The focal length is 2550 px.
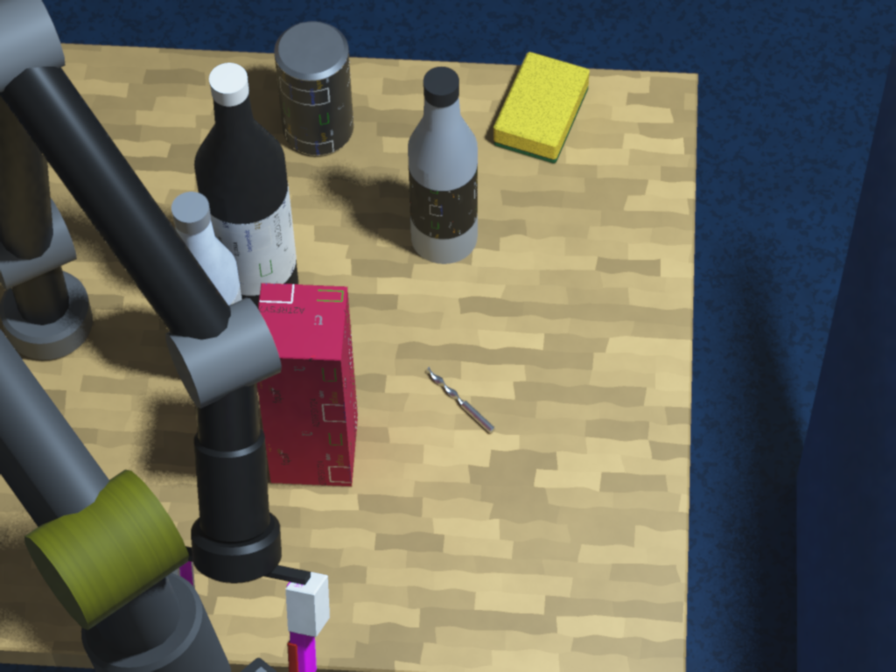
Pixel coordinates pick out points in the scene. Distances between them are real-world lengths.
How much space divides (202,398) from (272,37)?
1680mm

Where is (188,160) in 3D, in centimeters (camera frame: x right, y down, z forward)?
(-23.9, -16.2, 234.7)

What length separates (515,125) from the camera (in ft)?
7.636

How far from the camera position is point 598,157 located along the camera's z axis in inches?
92.30

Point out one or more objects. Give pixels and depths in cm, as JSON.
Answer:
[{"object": "sponge", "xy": [541, 108], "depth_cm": 233.7}]

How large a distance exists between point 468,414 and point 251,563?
365 mm

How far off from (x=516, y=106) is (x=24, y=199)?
54.1 cm

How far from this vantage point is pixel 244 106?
2036mm

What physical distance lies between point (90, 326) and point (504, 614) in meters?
0.455

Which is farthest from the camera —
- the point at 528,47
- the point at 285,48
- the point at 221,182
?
the point at 528,47

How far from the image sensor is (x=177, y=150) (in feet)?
7.719

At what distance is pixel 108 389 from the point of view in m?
2.220

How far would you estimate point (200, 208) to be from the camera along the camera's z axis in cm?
203.9

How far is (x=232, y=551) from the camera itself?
188.7 centimetres

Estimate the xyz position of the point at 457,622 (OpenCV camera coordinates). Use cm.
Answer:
(0.8, 23.6, 210.0)

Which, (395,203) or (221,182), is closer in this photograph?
(221,182)

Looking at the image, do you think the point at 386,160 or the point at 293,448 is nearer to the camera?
the point at 293,448

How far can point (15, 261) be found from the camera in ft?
6.936
